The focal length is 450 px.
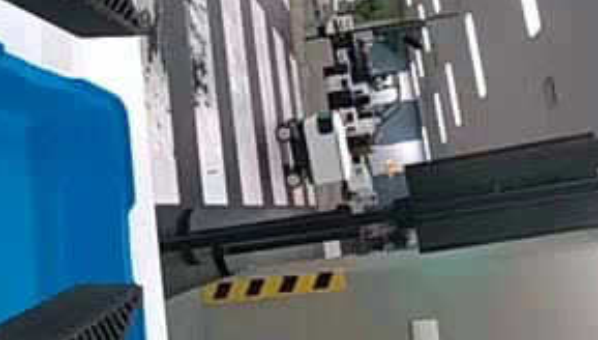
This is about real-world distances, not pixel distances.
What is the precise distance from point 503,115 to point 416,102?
2735 millimetres

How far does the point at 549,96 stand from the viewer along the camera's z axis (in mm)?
4180

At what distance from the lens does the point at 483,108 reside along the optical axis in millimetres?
6782

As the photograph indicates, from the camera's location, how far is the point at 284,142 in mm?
4953

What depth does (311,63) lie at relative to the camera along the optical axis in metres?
7.27

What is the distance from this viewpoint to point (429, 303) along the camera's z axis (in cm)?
226.3

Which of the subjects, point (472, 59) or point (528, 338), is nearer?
point (528, 338)

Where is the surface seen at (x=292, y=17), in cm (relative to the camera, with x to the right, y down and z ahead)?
(-9.6, -238.5, 696.9)

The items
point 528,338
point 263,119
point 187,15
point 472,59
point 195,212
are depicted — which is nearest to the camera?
point 528,338

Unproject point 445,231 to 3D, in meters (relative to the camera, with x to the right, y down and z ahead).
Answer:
(0.546, 0.227, 1.668)

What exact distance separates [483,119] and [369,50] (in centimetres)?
251.0

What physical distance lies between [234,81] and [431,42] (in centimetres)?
489.8

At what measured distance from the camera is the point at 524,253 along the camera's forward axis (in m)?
2.23

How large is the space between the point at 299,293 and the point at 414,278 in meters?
0.61

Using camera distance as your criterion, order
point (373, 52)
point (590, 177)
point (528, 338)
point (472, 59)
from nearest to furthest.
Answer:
point (590, 177) → point (528, 338) → point (472, 59) → point (373, 52)

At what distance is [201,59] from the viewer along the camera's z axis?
119.43 inches

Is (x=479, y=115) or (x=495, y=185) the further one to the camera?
(x=479, y=115)

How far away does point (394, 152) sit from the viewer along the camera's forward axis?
28.217 feet

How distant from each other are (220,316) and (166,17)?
1716 millimetres

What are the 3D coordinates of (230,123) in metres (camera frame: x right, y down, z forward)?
(-0.519, -0.356, 3.429)

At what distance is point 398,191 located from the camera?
8.79 meters

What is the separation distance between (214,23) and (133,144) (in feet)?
9.62

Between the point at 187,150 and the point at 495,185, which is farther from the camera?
the point at 187,150
